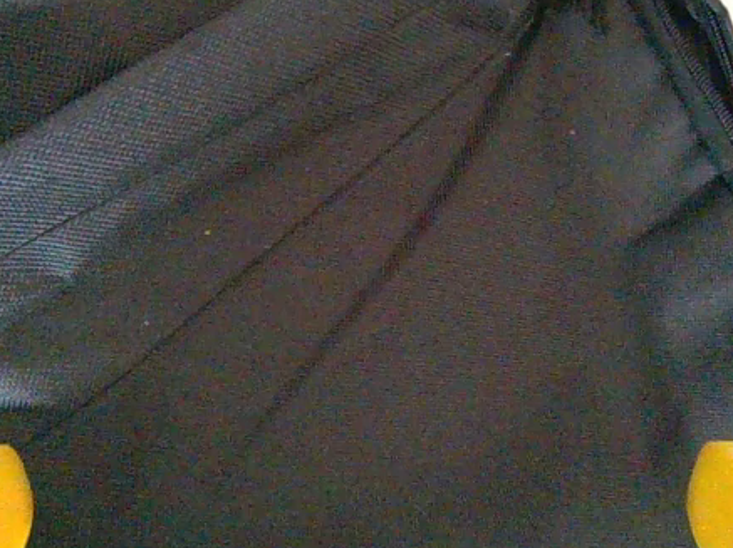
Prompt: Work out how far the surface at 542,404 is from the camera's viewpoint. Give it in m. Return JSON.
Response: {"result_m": 0.20}

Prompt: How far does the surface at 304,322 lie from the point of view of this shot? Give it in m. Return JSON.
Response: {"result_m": 0.17}

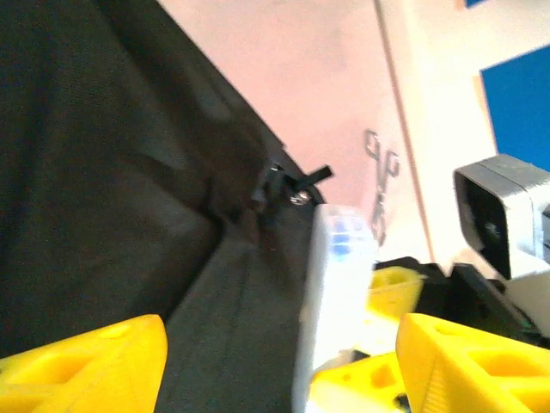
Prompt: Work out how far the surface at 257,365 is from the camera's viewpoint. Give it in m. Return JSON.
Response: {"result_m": 0.25}

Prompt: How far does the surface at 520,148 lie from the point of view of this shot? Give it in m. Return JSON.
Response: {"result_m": 0.57}

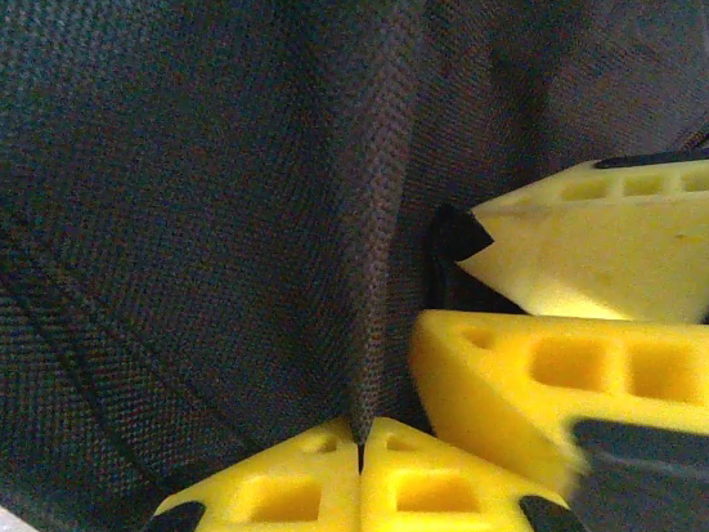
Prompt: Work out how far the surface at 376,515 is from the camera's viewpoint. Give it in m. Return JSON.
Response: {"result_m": 0.06}

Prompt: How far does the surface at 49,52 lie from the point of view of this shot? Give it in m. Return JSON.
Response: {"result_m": 0.06}

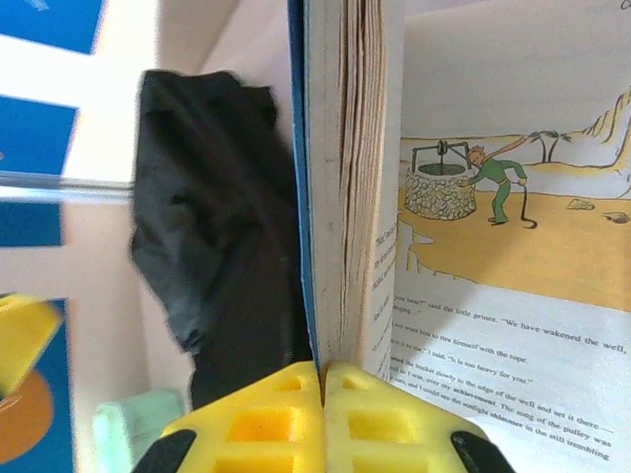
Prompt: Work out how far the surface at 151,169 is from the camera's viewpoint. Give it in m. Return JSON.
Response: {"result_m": 0.45}

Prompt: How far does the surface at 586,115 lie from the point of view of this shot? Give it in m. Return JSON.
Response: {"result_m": 0.17}

